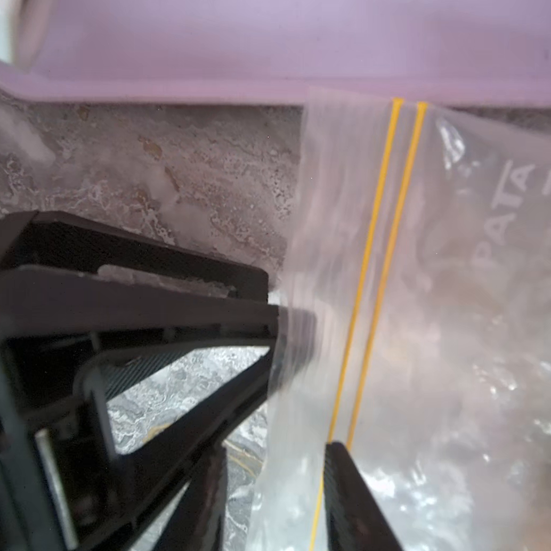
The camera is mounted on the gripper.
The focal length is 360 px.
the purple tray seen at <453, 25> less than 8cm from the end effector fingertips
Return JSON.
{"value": false}
